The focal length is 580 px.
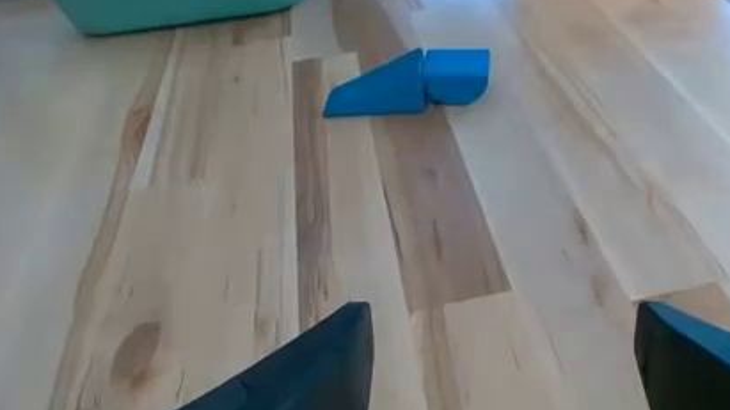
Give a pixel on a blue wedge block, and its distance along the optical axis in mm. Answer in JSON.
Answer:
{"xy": [407, 80], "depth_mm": 332}

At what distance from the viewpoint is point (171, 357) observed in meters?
0.239

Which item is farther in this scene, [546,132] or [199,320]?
[546,132]

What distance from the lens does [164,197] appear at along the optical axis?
1.038ft

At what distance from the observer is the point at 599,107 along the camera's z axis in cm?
31.2

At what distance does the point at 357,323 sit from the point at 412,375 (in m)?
0.124

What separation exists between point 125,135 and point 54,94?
0.289ft

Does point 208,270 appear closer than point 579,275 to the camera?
No

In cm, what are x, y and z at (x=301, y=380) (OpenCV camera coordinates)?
(-0.8, 2.2, 7.5)

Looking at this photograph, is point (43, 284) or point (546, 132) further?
point (546, 132)

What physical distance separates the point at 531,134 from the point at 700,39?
0.496ft

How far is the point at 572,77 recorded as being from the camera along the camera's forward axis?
33.9 centimetres

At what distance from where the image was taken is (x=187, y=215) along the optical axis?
303mm

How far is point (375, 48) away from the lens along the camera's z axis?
403mm

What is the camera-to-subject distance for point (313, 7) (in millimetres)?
467

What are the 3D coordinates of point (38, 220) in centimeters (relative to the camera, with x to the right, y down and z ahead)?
(-16.3, 0.9, 32.0)

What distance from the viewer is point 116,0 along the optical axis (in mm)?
457

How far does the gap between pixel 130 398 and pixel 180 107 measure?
20.7cm
